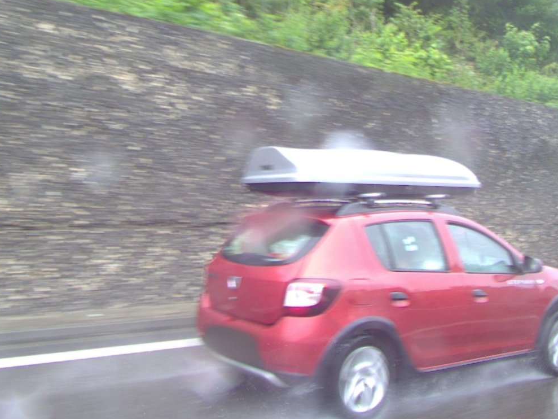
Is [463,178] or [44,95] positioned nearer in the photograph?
[44,95]

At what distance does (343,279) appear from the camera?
395 cm

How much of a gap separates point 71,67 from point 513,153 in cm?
1029

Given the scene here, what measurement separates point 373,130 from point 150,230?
826 cm

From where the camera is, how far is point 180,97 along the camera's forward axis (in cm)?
844

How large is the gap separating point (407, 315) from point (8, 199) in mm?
4915

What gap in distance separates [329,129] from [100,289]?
24.9 ft

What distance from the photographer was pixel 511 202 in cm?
1316

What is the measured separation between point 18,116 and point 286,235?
183 inches

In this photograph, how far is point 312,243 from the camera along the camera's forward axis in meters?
3.81

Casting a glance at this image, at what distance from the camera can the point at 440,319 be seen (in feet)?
14.8

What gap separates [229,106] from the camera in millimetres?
8942

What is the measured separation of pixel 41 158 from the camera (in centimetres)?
688

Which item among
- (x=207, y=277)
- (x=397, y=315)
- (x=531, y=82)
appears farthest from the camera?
(x=531, y=82)

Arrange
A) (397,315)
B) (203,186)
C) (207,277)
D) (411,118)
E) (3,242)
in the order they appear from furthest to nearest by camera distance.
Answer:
1. (411,118)
2. (3,242)
3. (397,315)
4. (203,186)
5. (207,277)

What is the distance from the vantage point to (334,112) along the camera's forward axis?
33.9 ft

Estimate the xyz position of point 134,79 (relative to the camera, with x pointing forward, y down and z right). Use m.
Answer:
(7.96, -1.82, -2.12)

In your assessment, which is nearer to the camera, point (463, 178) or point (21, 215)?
point (21, 215)

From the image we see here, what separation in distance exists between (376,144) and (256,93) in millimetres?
2753

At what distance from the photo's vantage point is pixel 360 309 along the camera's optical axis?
3.98 metres

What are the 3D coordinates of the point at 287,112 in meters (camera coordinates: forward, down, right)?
(9.57, -1.59, 0.12)

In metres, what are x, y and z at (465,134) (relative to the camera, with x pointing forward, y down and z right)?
(12.61, -1.57, 4.02)
